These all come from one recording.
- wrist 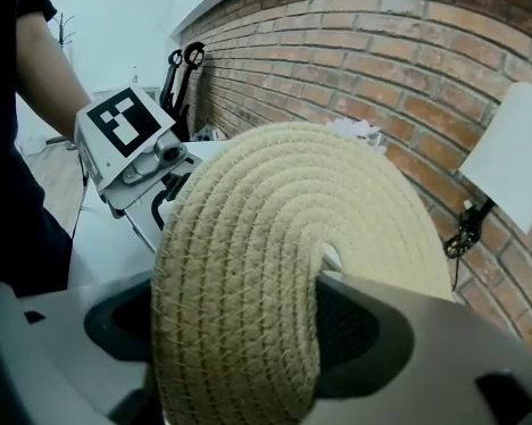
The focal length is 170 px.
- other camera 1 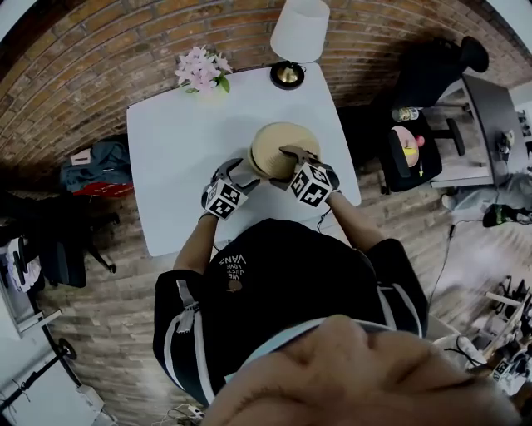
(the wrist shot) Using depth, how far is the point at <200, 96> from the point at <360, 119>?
1.351m
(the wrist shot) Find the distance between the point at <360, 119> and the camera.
0.391m
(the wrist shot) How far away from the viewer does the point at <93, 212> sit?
0.213m
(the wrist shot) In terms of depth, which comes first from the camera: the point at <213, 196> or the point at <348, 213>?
the point at <213, 196>
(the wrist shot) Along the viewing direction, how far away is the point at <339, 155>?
0.106m
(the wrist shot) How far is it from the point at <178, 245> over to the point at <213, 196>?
0.028m
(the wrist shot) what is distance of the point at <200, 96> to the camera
1.182m
